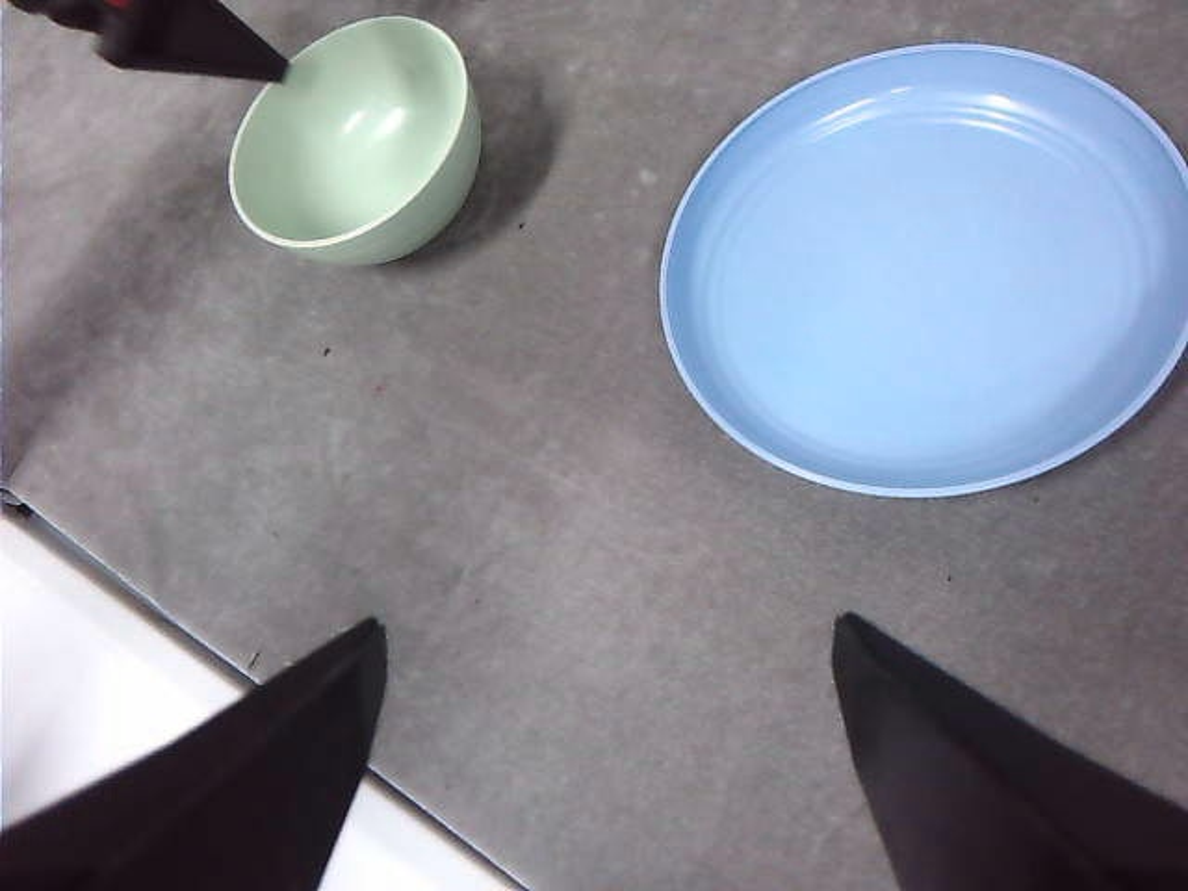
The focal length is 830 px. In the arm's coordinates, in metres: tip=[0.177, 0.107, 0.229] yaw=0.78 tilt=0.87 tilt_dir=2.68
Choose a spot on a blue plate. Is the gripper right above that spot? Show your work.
Blue plate: at (925, 273)
Spot straight below the gripper: (816, 756)
Error right in the picture ≈ 0.063 m
Error up in the picture ≈ 0.185 m
Picture right, in the arm's axes = (cos(yaw), sin(yaw)) = (cos(0.78), sin(0.78)) = (0.711, 0.703)
Picture up, in the arm's axes = (-sin(yaw), cos(yaw)) = (-0.703, 0.711)
Move = error right × picture right + error up × picture up = 0.063 × (0.711, 0.703) + 0.185 × (-0.703, 0.711) = (-0.085, 0.176) m
Target = tip + move = (0.177, 0.107) + (-0.085, 0.176) = (0.092, 0.283) m
Distance to move = √((-0.085)² + 0.176²) = 0.195 m
Lined up (within 0.02 m)? 0.195 ≥ 0.02, so no
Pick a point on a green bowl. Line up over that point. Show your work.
Green bowl: at (353, 153)
Spot straight below the gripper: (816, 756)
Error right in the picture ≈ -0.217 m
Error up in the picture ≈ 0.316 m
Picture right, in the arm's axes = (cos(yaw), sin(yaw)) = (cos(0.78), sin(0.78)) = (0.711, 0.703)
Picture up, in the arm's axes = (-sin(yaw), cos(yaw)) = (-0.703, 0.711)
Move = error right × picture right + error up × picture up = -0.217 × (0.711, 0.703) + 0.316 × (-0.703, 0.711) = (-0.376, 0.072) m
Target = tip + move = (0.177, 0.107) + (-0.376, 0.072) = (-0.199, 0.179) m
Distance to move = √((-0.376)² + 0.072²) = 0.383 m
Lined up before moving (within 0.02 m)? 0.383 ≥ 0.02, so no
